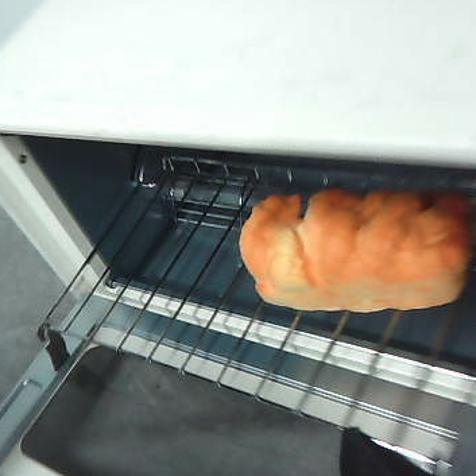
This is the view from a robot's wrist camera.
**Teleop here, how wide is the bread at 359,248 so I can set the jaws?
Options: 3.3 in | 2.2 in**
2.2 in

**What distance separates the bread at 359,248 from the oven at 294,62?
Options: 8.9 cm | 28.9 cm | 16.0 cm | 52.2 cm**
8.9 cm

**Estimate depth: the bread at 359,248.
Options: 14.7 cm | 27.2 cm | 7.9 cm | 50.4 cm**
27.2 cm

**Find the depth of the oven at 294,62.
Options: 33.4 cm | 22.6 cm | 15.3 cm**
22.6 cm

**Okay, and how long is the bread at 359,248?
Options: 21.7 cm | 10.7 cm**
10.7 cm

